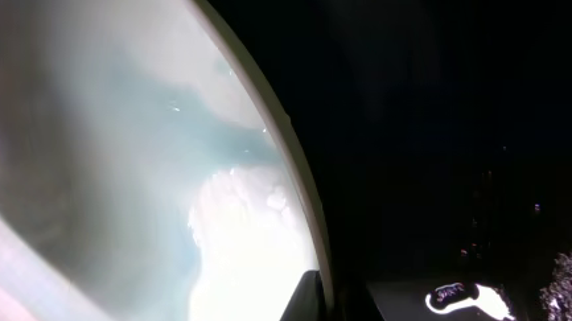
How far is the spot at pixel (215, 186) from me, looking through this camera? Answer in a sentence. The scene depth at the spot at pixel (215, 186) is 0.109m.
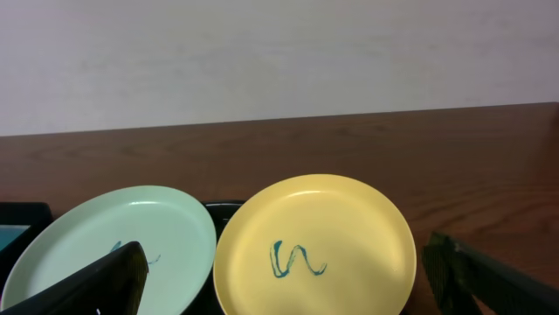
How far is the spot at pixel (487, 14) from me, looking through this camera? Answer in a sentence. The scene depth at the spot at pixel (487, 14) is 0.525m.
